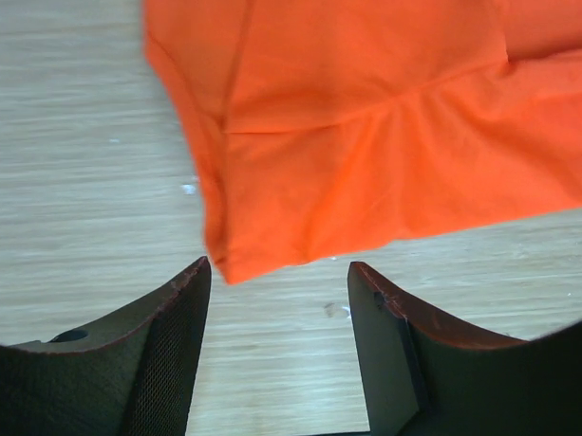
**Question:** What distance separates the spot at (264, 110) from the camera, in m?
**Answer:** 0.244 m.

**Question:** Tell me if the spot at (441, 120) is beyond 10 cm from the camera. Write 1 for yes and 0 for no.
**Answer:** 1

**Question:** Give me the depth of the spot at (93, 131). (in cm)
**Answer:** 25.4 cm.

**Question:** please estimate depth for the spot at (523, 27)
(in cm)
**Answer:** 23.6 cm.

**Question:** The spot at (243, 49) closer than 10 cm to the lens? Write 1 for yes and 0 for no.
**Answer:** 0

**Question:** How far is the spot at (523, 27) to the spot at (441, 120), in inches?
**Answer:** 2.9 in.

